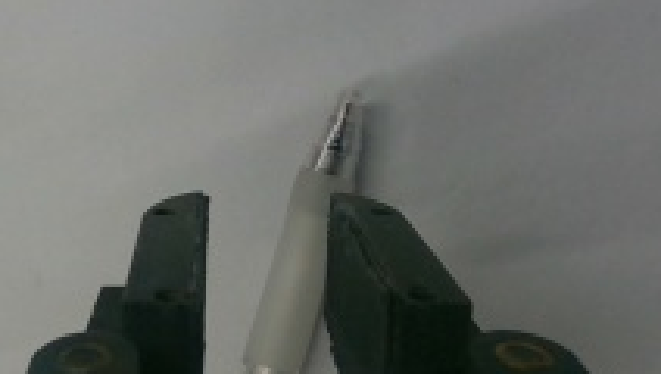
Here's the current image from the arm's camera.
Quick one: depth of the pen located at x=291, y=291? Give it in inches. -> Around 5.2 inches
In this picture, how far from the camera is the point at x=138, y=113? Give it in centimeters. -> Around 15.8 centimeters
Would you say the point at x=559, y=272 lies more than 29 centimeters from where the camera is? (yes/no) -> No
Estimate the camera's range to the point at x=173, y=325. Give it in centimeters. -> Around 7.3 centimeters
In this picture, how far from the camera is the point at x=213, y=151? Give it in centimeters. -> Around 14.9 centimeters
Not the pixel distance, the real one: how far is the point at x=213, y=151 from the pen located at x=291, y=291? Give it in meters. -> Around 0.038 meters
